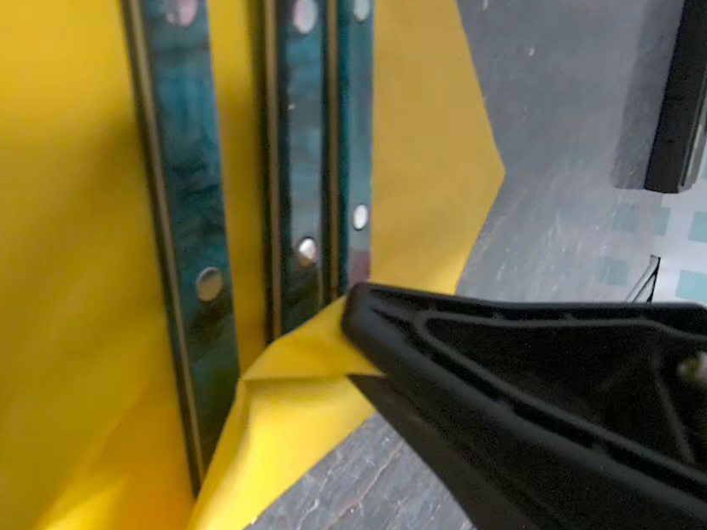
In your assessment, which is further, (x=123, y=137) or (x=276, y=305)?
(x=276, y=305)

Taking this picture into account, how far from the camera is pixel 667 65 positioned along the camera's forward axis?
19.79 inches

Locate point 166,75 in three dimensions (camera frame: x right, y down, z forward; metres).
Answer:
(-0.031, -0.029, 0.092)

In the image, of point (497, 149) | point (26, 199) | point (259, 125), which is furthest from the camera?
point (497, 149)

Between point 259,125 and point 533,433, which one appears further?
point 259,125

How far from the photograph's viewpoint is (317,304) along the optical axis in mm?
142

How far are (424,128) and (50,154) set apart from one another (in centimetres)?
12.7

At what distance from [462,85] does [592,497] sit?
141 millimetres

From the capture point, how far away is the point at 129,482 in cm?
11.0

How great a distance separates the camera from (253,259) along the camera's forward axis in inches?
5.06

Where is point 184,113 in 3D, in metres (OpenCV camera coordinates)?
(-0.029, -0.024, 0.096)

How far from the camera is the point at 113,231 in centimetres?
9.7

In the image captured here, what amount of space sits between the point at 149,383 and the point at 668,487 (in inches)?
3.49

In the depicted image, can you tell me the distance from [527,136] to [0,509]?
24.7 cm

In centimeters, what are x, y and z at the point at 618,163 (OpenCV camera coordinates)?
(17.2, -6.2, 43.4)

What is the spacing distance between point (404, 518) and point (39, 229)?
0.202 m

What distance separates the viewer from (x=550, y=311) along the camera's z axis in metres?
0.129

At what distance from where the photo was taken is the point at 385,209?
178 mm

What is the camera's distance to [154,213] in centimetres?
10.4

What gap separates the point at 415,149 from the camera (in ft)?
0.616

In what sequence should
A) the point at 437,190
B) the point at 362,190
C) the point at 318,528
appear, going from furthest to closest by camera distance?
the point at 437,190
the point at 318,528
the point at 362,190

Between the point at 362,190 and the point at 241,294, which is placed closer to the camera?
the point at 241,294

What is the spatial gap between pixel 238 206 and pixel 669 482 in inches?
3.46
